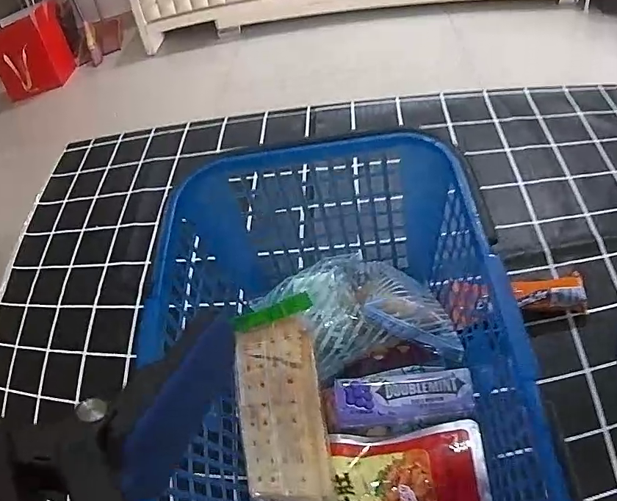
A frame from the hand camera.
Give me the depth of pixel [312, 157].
26.6cm
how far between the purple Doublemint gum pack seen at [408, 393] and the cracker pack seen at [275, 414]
7.6cm
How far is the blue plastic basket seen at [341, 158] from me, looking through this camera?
26.7cm
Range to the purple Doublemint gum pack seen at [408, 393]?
24.1cm
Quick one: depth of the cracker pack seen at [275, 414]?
25.0cm
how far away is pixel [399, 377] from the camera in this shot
24.9cm
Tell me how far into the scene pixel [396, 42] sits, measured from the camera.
133.0cm
